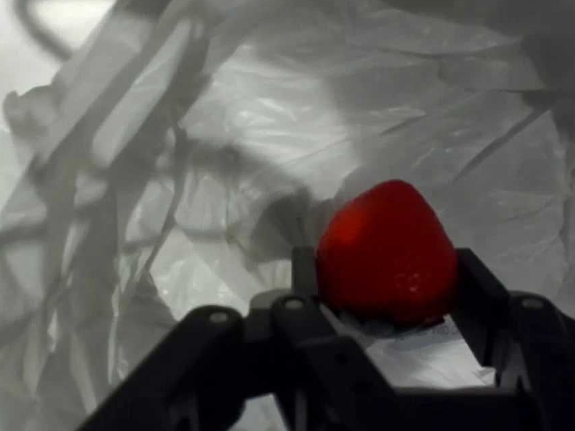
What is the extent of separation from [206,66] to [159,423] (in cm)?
12.3

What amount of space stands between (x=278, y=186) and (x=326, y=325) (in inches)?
3.73

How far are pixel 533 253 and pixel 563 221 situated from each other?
0.75 inches

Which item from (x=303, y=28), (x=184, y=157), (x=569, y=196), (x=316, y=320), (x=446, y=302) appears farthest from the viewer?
(x=569, y=196)

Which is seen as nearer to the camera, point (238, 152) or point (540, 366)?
point (540, 366)

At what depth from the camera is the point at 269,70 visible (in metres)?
0.18

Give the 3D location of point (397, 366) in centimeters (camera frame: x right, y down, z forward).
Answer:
(5.4, 7.4, 24.3)

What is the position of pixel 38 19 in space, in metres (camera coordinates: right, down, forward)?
(-0.086, -0.068, 0.172)

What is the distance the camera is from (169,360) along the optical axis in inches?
4.04

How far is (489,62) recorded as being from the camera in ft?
0.59

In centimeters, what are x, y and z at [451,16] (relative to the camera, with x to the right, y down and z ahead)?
(5.7, -7.0, 17.2)

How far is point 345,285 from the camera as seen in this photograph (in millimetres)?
149

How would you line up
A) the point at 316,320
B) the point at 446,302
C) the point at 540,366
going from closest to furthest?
the point at 540,366 < the point at 316,320 < the point at 446,302

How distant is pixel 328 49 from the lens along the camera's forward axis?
0.18 m

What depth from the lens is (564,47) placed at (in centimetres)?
17.9

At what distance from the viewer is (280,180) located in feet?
0.66

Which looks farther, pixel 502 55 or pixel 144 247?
pixel 144 247

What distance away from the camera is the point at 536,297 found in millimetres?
127

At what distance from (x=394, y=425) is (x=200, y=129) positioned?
0.449ft

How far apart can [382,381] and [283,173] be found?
121mm

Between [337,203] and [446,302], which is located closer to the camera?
[446,302]

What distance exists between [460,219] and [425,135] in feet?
0.14

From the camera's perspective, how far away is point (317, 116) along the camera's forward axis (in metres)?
0.19
